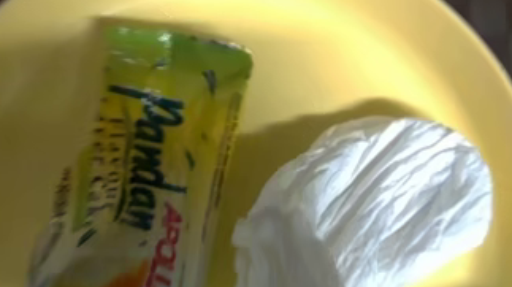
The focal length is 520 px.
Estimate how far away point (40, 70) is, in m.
0.151
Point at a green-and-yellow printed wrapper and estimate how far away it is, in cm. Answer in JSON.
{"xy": [126, 244], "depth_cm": 14.2}
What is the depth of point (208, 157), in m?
0.142
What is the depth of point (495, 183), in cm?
14.4
